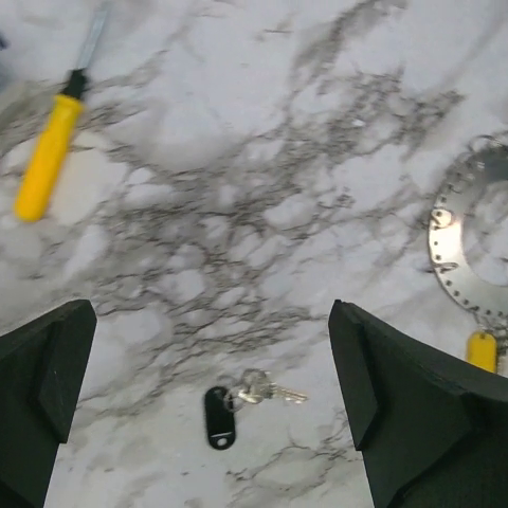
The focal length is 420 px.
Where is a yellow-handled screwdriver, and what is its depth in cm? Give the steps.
Position in the image: (47, 159)
Endpoints: (52, 107), (78, 117)
Apparent span = √((78 − 52)² + (117 − 107)²) = 28 px
Actual span ≈ 1.7 cm
Depth = focal length × actual span / apparent span = 420 × 1.7 / 28 = 25.5 cm
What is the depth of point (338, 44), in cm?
29.9
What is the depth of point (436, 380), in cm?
8.0
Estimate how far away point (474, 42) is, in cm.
31.8
